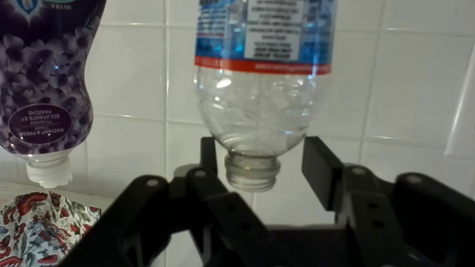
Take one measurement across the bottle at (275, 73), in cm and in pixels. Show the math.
Actual size ≈ 5.6 cm
Endpoints: (195, 68), (330, 78)
Apparent size = √((330 - 195)² + (78 - 68)²) = 135 px
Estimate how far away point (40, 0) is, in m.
0.194
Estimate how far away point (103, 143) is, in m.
0.402
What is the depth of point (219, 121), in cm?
13.7
